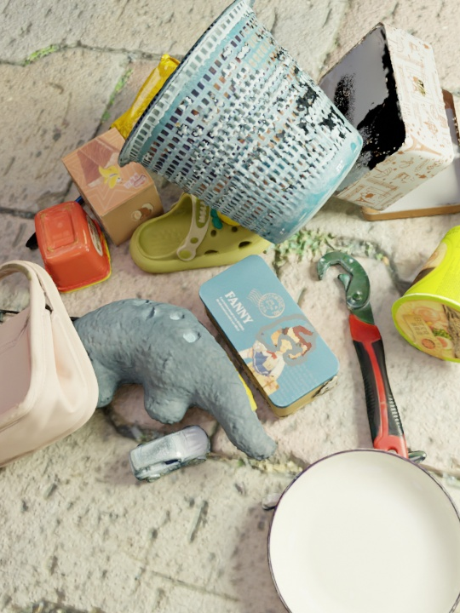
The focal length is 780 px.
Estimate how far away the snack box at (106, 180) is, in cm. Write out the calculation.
Opposite edges: (86, 143), (141, 224)
True size ≈ 12.1 cm
Apparent size = √((141 - 86)² + (224 - 143)²) = 98 px
Depth = focal length · true size / apparent size = 780 · 12.1 / 98 = 96.3 cm
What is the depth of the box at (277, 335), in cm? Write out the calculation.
Opposite edges: (218, 274), (311, 401)
True size ≈ 17.5 cm
Apparent size = √((311 - 218)² + (401 - 274)²) = 157 px
Depth = focal length · true size / apparent size = 780 · 17.5 / 157 = 86.9 cm
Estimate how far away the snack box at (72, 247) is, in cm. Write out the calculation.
Opposite edges: (57, 204), (86, 287)
True size ≈ 10.7 cm
Apparent size = √((86 - 57)² + (287 - 204)²) = 88 px
Depth = focal length · true size / apparent size = 780 · 10.7 / 88 = 94.8 cm
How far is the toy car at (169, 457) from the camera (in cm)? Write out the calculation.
Opposite edges: (131, 468), (208, 438)
True size ≈ 9.0 cm
Apparent size = √((208 - 131)² + (468 - 438)²) = 83 px
Depth = focal length · true size / apparent size = 780 · 9.0 / 83 = 84.6 cm
